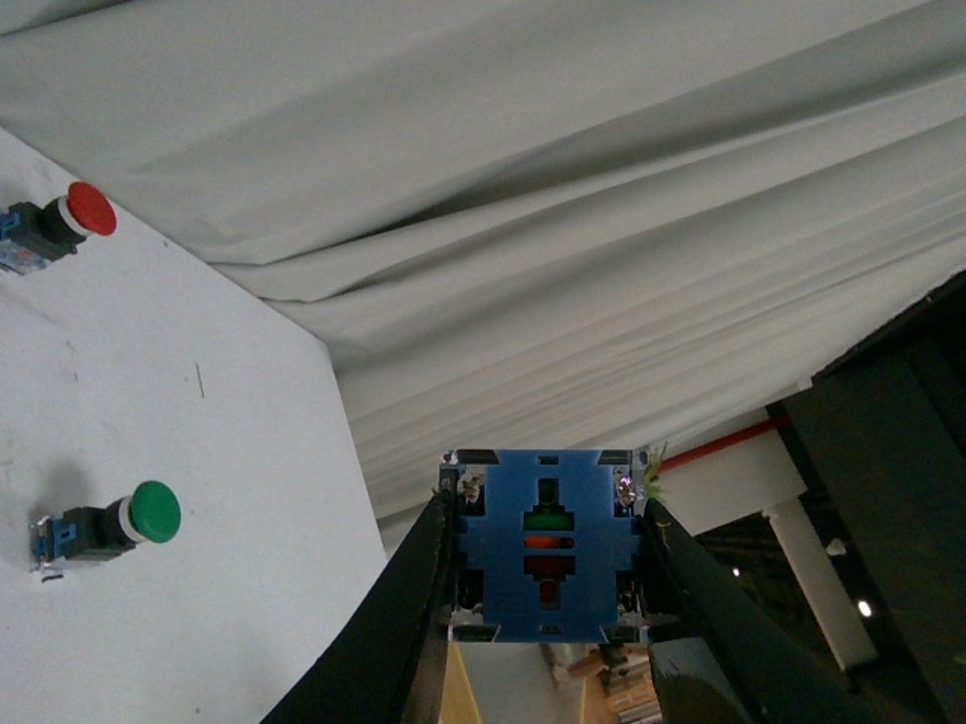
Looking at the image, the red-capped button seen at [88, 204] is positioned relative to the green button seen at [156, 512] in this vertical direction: up.
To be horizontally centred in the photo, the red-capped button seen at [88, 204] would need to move right.
